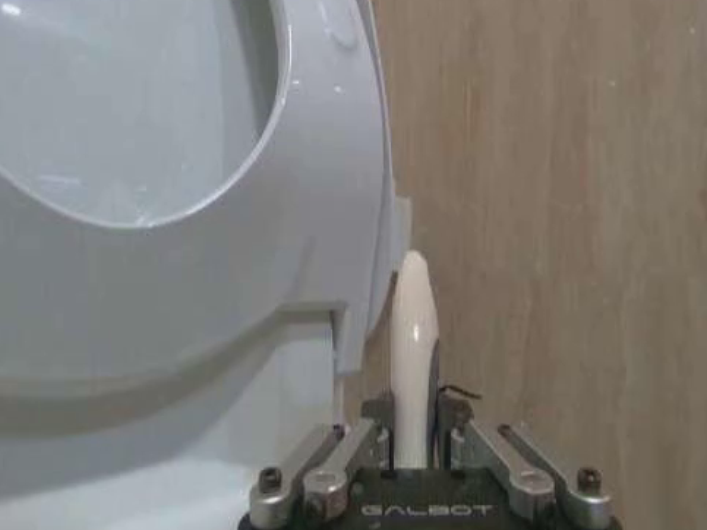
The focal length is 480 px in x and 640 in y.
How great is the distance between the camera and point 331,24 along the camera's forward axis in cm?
34.8

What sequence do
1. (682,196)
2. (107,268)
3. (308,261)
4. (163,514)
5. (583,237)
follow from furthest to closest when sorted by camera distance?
1. (583,237)
2. (682,196)
3. (308,261)
4. (163,514)
5. (107,268)

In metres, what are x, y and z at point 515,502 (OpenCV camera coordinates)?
(0.042, 0.046, 0.118)

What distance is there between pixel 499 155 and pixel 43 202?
52.0cm

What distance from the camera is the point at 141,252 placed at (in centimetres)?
26.3

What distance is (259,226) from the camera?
1.004 feet

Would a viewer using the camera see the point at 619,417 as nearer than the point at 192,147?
No

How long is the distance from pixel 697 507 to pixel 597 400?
11.7 cm

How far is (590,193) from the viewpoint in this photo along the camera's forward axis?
0.523 metres

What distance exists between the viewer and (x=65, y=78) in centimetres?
30.0

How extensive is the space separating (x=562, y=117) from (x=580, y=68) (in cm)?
4.7

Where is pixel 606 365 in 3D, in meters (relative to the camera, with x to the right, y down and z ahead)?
(0.278, 0.083, 0.498)

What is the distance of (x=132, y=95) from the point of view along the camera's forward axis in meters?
0.326

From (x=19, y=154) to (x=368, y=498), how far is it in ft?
0.849

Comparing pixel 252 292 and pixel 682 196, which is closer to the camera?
pixel 252 292

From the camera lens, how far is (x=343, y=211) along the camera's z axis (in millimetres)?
348

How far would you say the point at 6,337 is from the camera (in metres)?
0.237

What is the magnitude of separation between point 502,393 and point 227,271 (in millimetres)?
414

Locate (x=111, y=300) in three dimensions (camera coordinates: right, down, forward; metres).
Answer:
(-0.126, 0.014, 0.261)

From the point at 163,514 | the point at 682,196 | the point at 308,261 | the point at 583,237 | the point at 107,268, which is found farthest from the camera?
the point at 583,237

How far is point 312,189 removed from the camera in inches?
12.91

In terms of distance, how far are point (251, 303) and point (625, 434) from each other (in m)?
0.408

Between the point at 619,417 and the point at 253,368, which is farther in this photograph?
the point at 619,417
